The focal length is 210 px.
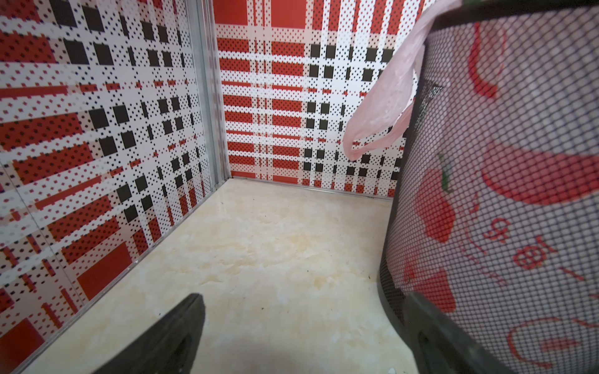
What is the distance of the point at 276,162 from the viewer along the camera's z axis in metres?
0.536

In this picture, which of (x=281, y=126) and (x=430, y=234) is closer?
(x=430, y=234)

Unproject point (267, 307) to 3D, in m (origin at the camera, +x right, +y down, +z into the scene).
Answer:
(-0.042, 0.134, 0.246)

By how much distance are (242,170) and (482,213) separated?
0.507 metres

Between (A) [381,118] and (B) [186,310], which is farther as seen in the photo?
(A) [381,118]

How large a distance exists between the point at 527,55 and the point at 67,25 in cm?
40.2

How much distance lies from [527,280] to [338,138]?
397 millimetres

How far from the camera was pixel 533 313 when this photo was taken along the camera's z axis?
0.453 feet

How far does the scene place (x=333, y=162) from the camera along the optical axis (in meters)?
0.517

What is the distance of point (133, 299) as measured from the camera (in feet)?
0.806

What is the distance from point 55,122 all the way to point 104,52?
10.3 cm

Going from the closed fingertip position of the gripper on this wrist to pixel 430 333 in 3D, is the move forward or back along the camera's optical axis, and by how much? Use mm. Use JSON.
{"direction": "back", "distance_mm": 20}

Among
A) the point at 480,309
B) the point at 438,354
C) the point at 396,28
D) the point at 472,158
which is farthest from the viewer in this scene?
the point at 396,28

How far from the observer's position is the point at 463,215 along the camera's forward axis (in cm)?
14.7

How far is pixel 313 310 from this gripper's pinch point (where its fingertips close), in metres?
0.174

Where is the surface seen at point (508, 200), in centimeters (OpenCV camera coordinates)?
(12.2, 0.8, 12.4)

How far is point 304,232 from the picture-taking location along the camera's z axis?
36.6 centimetres

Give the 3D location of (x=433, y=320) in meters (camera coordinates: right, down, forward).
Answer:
(0.046, 0.045, 0.074)

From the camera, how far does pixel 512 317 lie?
14.6 centimetres

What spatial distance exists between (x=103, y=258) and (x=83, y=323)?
100mm

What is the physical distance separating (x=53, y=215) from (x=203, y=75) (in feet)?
1.105

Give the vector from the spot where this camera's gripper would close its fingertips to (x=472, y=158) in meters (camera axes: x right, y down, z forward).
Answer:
(0.109, -0.066, 0.039)

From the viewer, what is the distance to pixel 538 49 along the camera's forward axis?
0.100m

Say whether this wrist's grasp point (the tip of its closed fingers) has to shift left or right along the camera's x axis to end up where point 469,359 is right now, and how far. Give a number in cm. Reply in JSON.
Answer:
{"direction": "right", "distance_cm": 4.7}

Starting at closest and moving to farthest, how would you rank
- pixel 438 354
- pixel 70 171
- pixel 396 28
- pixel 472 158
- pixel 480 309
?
pixel 438 354 < pixel 472 158 < pixel 480 309 < pixel 70 171 < pixel 396 28

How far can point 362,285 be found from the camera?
0.280m
